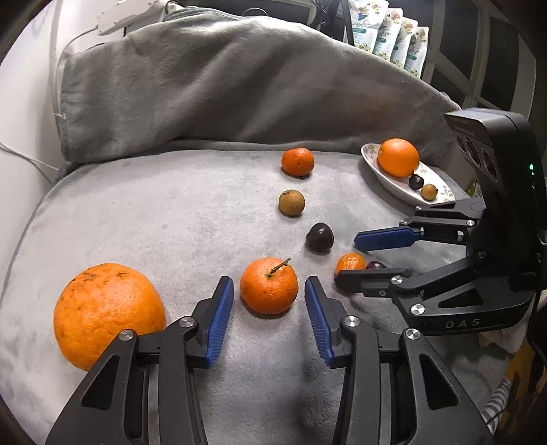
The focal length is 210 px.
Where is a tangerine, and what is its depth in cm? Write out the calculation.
Pixel: (268, 283)
Edge pixels: (239, 285), (297, 285)
Apparent size = 297 - 239 = 58 px
Actual size: about 3.6 cm
Depth = focal length * actual size / apparent size = 210 * 3.6 / 58 = 13.0 cm
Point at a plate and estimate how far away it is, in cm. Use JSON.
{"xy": [426, 172], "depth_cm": 29.7}
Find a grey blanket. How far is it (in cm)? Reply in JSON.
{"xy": [204, 77], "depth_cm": 20.5}
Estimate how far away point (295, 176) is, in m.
0.250
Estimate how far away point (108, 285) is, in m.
0.078
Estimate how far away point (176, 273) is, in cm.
14.2
